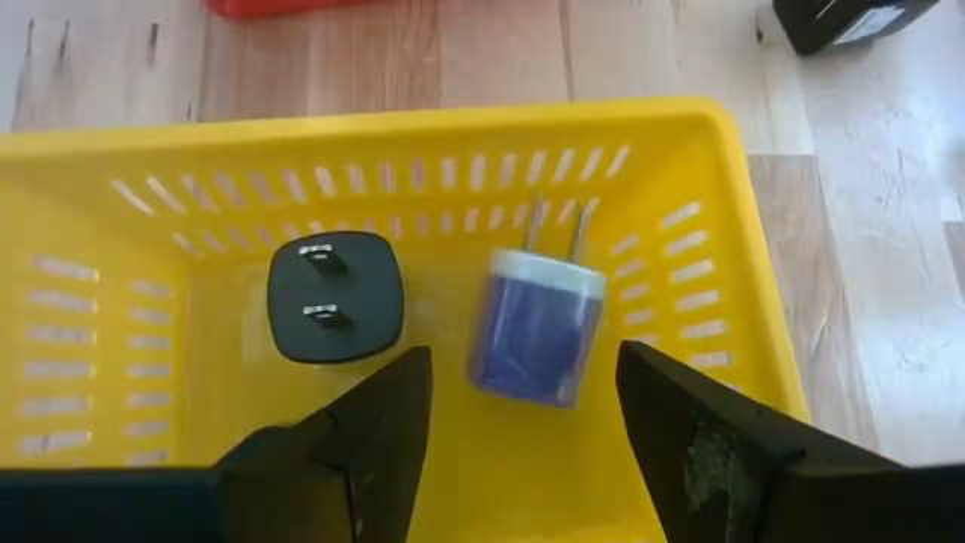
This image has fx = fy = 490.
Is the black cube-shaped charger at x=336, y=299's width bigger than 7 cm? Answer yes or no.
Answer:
No
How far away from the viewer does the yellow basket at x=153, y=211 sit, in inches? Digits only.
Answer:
4.4
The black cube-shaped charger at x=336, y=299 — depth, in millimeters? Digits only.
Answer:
107
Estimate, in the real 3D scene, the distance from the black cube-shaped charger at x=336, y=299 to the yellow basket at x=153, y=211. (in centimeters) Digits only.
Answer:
4.8
